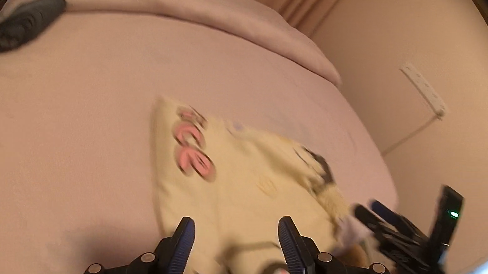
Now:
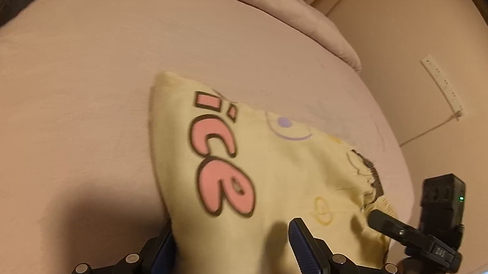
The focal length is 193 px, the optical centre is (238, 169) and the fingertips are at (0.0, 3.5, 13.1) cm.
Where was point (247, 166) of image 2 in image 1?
[213, 163]
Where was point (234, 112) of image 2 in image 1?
[205, 123]
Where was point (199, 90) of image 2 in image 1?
[180, 107]
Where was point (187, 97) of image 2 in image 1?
[172, 113]
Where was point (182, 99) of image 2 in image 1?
[169, 115]
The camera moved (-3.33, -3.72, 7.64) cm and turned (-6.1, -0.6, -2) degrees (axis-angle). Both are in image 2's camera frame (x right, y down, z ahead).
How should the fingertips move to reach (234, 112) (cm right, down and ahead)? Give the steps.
Match in image 1: (205, 123)
Lens distortion: too large to triangulate
Depth by eye ≈ 13.8 cm
Right of the camera = (x - centre x) × depth / focal length = (234 - 238) × 13.8 / 193 = -0.3 cm
Down from the camera = (y - centre y) × depth / focal length = (112 - 169) × 13.8 / 193 = -4.1 cm
From the fingertips = (right, down, depth) - fingertips = (-0.3, -4.1, 13.8) - (0.0, 3.5, 13.1) = (-0.3, -7.6, 0.7) cm
Between the fingers? no
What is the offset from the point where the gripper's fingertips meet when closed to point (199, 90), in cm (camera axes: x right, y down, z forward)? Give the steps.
Match in image 1: (180, 107)
Lens distortion: too large to triangulate
Depth by eye ≈ 12.5 cm
Right of the camera ≈ -2.7 cm
Down from the camera ≈ -5.5 cm
From the fingertips = (right, down, depth) - fingertips = (-2.7, -5.5, 12.5) - (0.0, 3.5, 13.1) = (-2.7, -9.0, -0.6) cm
Between the fingers? no
